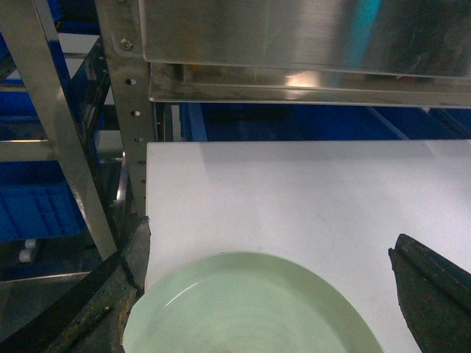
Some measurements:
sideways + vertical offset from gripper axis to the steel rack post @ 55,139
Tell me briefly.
It's 248 millimetres to the left and 73 millimetres down.

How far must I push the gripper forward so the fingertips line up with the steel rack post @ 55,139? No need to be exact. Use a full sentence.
The fingertips would come level with the steel rack post @ 55,139 after a forward move of 282 millimetres.

